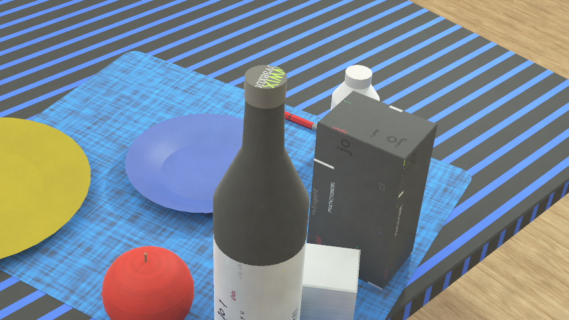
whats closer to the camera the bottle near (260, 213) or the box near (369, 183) The bottle
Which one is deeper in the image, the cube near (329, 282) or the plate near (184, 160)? The plate
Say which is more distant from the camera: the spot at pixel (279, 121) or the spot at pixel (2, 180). The spot at pixel (2, 180)
